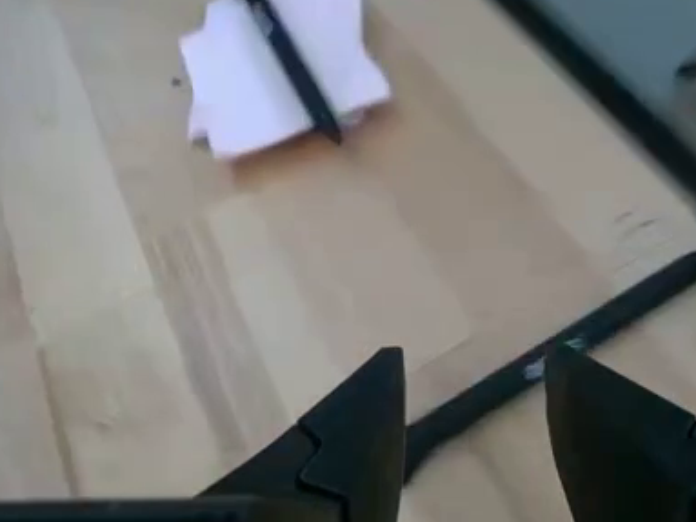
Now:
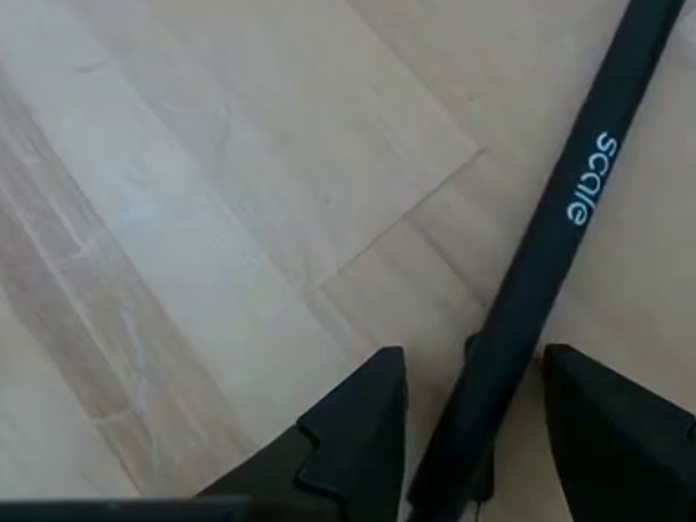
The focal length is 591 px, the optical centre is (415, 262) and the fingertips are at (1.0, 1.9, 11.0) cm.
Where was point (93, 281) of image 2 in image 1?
[238, 369]
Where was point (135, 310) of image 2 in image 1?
[259, 390]
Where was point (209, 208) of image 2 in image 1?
[313, 339]
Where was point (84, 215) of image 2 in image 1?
[242, 332]
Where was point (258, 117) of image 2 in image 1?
[349, 294]
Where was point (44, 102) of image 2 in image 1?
[234, 265]
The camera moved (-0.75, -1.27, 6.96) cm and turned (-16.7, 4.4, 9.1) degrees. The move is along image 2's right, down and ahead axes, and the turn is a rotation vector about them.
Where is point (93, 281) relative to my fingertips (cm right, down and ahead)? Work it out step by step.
Match in image 1: (238, 369)
Lens distortion: small
With the camera's turn undone = (238, 369) rotated by (16.7, -4.4, -9.1) degrees = (196, 227)
Parallax in x = 196 - 93 = 103 px
Pixels from centre = 196 - 415 = -219 px
Depth = (focal length * move right - pixels from centre * move ahead) / parallax = (591 * (-0.75) - (-219) * 6.96) / 103 = (-443.25 - (-1524.24)) / 103 = 1080.99 / 103 = 10.5 cm
Right of the camera = (x - centre x) * depth / focal length = (93 - 415) * 10.5 / 591 = -5.7 cm
Down from the camera = (y - centre y) * depth / focal length = (281 - 262) * 10.5 / 591 = 0.3 cm
From the fingertips = (right, down, depth) - fingertips = (-5.7, 0.3, 10.5) - (1.0, 1.9, 11.0) = (-6.7, -1.6, -0.5) cm
If I closed now, would that point be between the fingertips? no
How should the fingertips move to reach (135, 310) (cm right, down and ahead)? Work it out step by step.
Match in image 1: (259, 390)
Lens distortion: small
With the camera's turn undone = (259, 390) rotated by (16.7, -4.4, -9.1) degrees = (223, 244)
Parallax in x = 223 - 135 = 88 px
Pixels from centre = 223 - 415 = -192 px
Depth = (focal length * move right - pixels from centre * move ahead) / parallax = (591 * (-0.75) - (-192) * 6.96) / 88 = (-443.25 - (-1336.32)) / 88 = 893.07 / 88 = 10.1 cm
Right of the camera = (x - centre x) * depth / focal length = (135 - 415) * 10.1 / 591 = -4.8 cm
Down from the camera = (y - centre y) * depth / focal length = (310 - 262) * 10.1 / 591 = 0.8 cm
From the fingertips = (right, down, depth) - fingertips = (-4.8, 0.8, 10.1) - (1.0, 1.9, 11.0) = (-5.8, -1.1, -0.9) cm
If I closed now, would that point be between the fingertips? no
